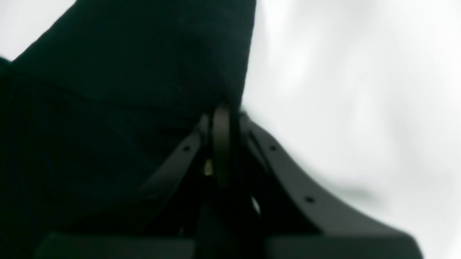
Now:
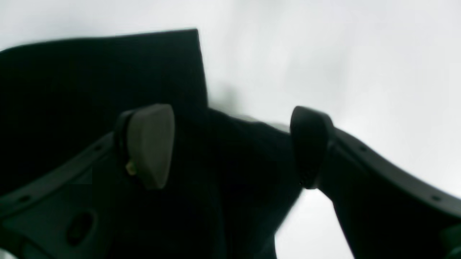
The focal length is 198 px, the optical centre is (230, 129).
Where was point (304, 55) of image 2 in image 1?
out of view
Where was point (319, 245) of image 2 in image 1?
out of view
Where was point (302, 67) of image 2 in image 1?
out of view
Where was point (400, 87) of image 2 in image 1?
out of view
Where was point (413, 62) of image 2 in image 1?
out of view
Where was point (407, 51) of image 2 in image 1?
out of view
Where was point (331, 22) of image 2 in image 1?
out of view
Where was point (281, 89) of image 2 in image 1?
out of view
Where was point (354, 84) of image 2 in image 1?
out of view
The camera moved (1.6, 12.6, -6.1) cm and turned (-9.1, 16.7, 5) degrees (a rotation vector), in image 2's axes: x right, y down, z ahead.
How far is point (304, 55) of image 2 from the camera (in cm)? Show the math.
In image 1: out of view, so can't triangulate
Depth ≈ 20.0 cm
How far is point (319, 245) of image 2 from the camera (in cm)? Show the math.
In image 1: out of view, so can't triangulate
Depth ≈ 19.5 cm
